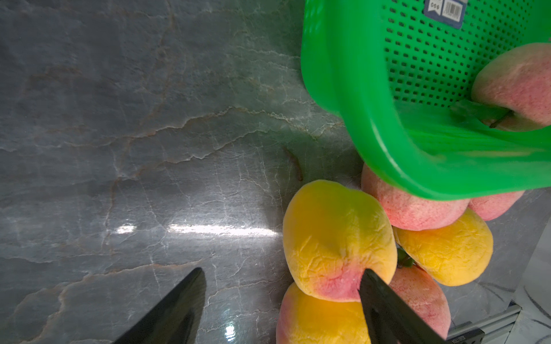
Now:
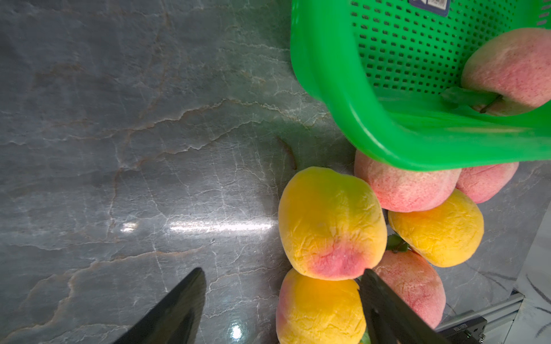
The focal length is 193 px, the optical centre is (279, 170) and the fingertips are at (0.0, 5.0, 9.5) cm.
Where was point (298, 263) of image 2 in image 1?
[304, 284]
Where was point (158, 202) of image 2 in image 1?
[157, 213]
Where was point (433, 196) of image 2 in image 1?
[445, 216]
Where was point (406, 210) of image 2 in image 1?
[415, 229]
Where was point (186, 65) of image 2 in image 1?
[191, 71]
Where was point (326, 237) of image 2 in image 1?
[335, 259]
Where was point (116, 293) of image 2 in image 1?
[109, 307]
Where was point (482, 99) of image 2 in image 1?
[493, 114]
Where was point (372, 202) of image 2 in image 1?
[383, 222]
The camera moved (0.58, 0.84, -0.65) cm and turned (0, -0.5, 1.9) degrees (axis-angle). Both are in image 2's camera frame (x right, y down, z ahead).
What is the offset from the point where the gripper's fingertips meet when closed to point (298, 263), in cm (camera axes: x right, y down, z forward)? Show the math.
In image 1: (304, 284)
Lens distortion: small
Corrected for the turn = (304, 284) rotated by (0, 0.5, -1.9) degrees = (309, 283)
Disparity in y = 283 - 263 = 20 px
Pixels from centre = 283 - 170 = 113 px
Depth = (focal length * move down - pixels from centre * move ahead) / disparity = (193 * 0.84 - 113 * (-0.65)) / 20 = (162.12 - (-73.45)) / 20 = 235.57 / 20 = 11.8 cm
Right of the camera: about 1.2 cm
Down from the camera: about 5.4 cm
Offset = (right, down, depth) - fingertips = (1.2, 5.4, 11.8) - (0.0, 5.0, 9.5) = (1.2, 0.4, 2.3) cm
Would closing now pinch that exact spot? no
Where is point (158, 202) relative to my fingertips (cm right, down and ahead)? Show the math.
In image 1: (157, 213)
Lens distortion: small
Corrected for the turn = (157, 213) rotated by (0, 0.5, -1.9) degrees = (161, 217)
Disparity in y = 217 - 202 = 15 px
Pixels from centre = 217 - 170 = 47 px
Depth = (focal length * move down - pixels from centre * move ahead) / disparity = (193 * 0.84 - 47 * (-0.65)) / 15 = (162.12 - (-30.55)) / 15 = 192.67 / 15 = 12.8 cm
Right of the camera = (x - centre x) * depth / focal length = (158 - 279) * 12.8 / 193 = -8.0 cm
Down from the camera = (y - centre y) * depth / focal length = (202 - 170) * 12.8 / 193 = 2.1 cm
Offset = (right, down, depth) - fingertips = (-8.0, 2.1, 12.8) - (0.0, 5.0, 9.5) = (-8.0, -2.9, 3.3) cm
Would closing now pinch that exact spot? no
